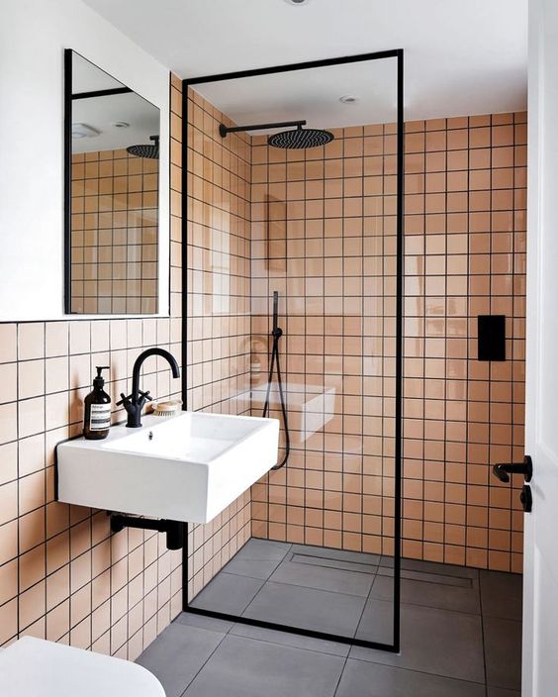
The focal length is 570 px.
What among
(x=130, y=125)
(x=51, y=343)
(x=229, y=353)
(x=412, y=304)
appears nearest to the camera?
(x=51, y=343)

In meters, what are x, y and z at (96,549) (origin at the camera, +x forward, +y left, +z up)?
(2.03, 0.65, -0.72)

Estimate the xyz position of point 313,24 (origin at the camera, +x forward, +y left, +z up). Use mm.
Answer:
(2084, -126, 1193)

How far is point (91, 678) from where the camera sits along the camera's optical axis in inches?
50.5

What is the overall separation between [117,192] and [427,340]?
1.79 meters

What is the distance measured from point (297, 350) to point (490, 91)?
1.54 m

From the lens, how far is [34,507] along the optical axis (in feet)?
5.71

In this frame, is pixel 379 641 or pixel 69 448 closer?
pixel 69 448

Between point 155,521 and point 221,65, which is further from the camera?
point 221,65

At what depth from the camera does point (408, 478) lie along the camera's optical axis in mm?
3131

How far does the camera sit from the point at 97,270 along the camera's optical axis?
2.04 m

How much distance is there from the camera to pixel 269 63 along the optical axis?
94.8 inches

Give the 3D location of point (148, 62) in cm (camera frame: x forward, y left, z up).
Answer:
(234, 54, 118)

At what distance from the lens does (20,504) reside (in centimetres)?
168

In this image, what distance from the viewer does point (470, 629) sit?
2502 millimetres

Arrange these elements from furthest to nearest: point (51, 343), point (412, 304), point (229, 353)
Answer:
point (412, 304) > point (229, 353) > point (51, 343)

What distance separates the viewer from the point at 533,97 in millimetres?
1354

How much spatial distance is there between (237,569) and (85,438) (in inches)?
44.1

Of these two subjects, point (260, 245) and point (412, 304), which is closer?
point (260, 245)

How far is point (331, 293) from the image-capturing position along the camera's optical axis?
2.44 meters

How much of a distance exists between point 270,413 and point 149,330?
0.65 metres

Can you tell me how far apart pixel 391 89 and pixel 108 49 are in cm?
112

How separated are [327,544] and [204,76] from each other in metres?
2.17
